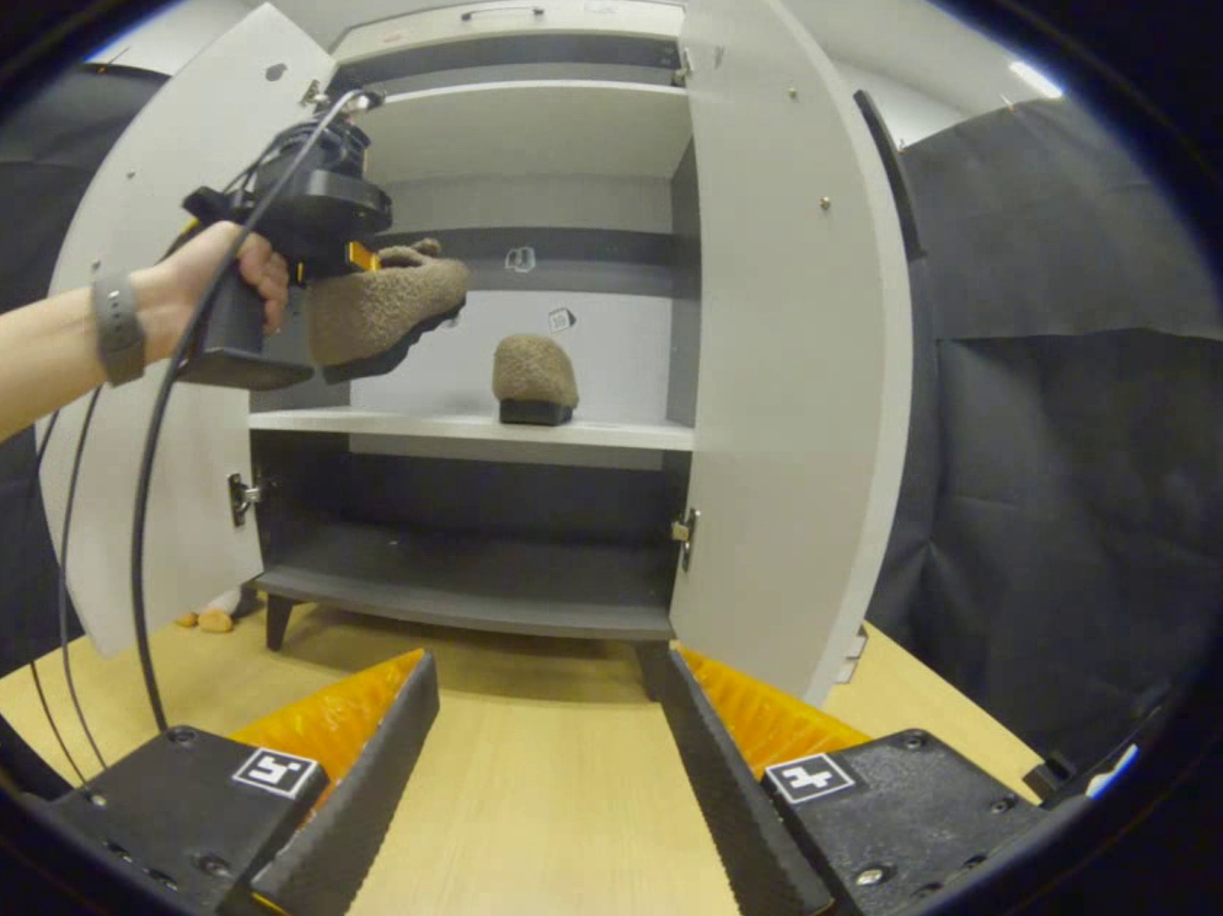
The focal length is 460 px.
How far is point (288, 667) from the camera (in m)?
0.437
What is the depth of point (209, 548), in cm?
35.6
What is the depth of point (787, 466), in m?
0.205
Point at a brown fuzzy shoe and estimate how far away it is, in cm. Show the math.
Location: (532, 370)
Edge pixels: (493, 379), (574, 379)
Span in pixels = 574 - 493 = 81 px
True span: about 7.1 cm
Distance = focal length * true span / span in pixels = 460 * 7.1 / 81 = 40.3 cm
